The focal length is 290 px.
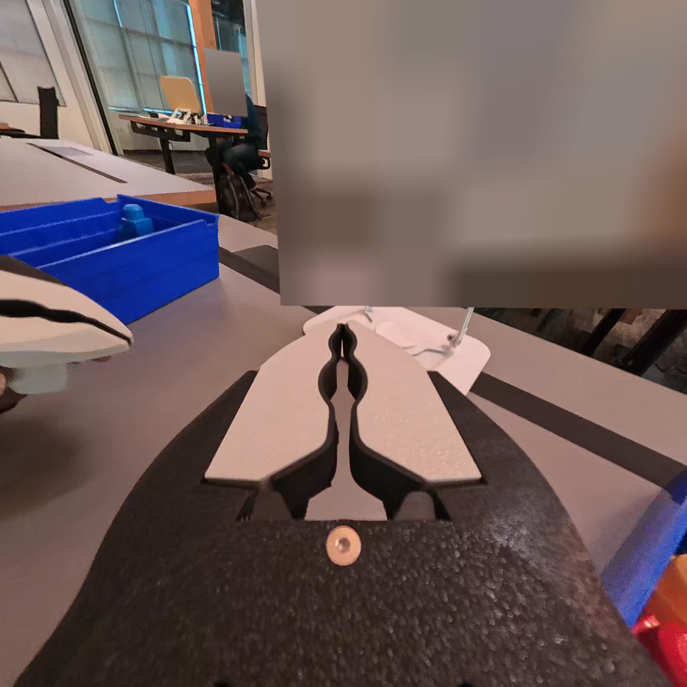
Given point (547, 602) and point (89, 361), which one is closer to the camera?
point (547, 602)

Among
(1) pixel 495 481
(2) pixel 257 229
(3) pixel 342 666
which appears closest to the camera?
(3) pixel 342 666

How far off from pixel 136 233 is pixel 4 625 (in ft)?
1.604

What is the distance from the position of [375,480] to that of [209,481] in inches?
1.51

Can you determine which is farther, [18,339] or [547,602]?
[18,339]

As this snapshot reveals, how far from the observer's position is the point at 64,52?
4955 mm

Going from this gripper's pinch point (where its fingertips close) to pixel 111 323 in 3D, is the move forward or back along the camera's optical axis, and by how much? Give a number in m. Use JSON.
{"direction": "forward", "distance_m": 0.038}

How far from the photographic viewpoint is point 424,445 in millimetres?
71

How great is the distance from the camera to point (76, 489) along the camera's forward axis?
0.212 metres

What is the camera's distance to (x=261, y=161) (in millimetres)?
3488

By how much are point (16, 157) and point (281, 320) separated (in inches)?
45.83

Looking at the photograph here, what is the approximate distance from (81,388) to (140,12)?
777.4 centimetres

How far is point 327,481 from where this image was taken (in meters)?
0.077

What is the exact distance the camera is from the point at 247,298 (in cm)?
45.7

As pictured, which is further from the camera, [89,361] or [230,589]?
[89,361]

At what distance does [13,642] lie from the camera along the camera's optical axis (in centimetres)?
15.0

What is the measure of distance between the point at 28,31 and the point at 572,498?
8697 mm

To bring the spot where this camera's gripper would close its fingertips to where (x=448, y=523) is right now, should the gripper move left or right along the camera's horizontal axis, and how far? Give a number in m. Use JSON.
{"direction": "right", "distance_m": 0.019}

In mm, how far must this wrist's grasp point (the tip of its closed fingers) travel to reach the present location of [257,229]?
695

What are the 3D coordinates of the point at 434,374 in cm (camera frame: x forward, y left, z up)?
(9.3, -2.9, -1.0)

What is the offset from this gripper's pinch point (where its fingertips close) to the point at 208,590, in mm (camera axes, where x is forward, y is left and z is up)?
(-100, 21, -47)

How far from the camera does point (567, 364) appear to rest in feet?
1.287

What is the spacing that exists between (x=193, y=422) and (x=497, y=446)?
0.078m

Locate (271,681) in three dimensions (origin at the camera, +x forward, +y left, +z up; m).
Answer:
(0.037, 0.009, -0.043)

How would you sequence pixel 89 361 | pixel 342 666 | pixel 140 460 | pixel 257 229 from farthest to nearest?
pixel 257 229
pixel 89 361
pixel 140 460
pixel 342 666

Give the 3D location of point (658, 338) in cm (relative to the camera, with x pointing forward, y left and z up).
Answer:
(106.7, -116.6, 1.8)

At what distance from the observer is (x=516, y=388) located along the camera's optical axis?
345mm
